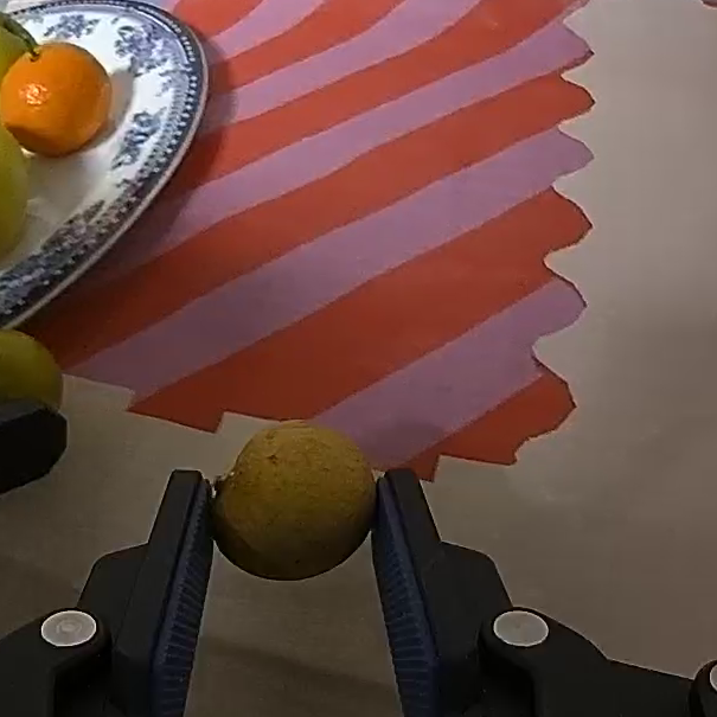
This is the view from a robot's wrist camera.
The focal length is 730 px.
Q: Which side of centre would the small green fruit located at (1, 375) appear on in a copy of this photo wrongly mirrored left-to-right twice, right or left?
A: left
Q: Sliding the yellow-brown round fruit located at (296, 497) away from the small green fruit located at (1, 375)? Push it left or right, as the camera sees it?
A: right
